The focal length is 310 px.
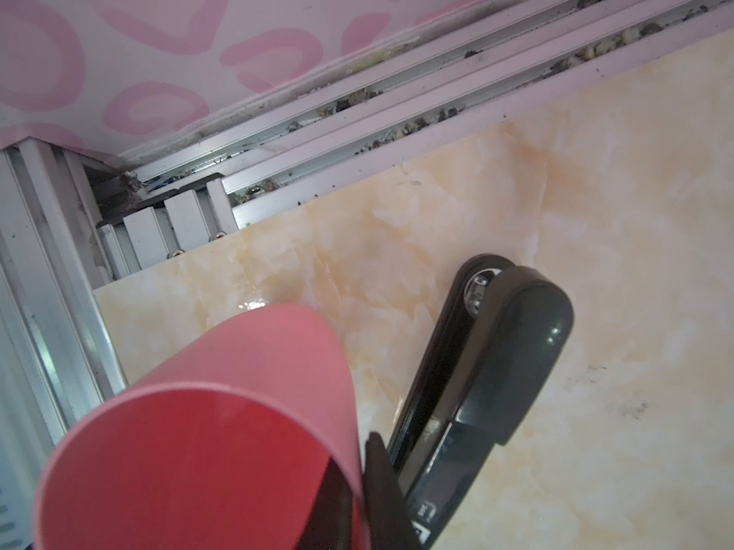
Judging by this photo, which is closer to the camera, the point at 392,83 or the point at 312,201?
the point at 312,201

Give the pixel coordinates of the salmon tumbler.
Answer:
(222, 429)

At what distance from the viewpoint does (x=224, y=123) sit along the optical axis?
219 mm

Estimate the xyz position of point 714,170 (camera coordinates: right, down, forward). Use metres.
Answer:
(0.184, -0.052, 0.170)

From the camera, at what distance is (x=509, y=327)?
0.384 feet

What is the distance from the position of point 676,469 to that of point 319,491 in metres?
0.225

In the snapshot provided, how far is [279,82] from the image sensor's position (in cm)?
21.0

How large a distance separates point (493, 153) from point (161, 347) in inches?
8.59

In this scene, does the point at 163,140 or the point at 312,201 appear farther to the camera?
the point at 163,140

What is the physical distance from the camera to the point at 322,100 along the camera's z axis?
0.215m

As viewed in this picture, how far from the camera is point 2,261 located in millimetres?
179

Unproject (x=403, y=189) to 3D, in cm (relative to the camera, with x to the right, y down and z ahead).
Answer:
(2.0, -4.4, 17.2)

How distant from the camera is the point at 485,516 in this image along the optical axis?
0.185 meters

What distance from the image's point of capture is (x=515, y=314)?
0.116 m

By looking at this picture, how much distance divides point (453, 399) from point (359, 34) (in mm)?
208

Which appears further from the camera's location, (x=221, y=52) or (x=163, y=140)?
(x=163, y=140)

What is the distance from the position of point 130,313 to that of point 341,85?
0.641 feet

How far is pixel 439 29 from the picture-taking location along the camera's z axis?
0.697ft
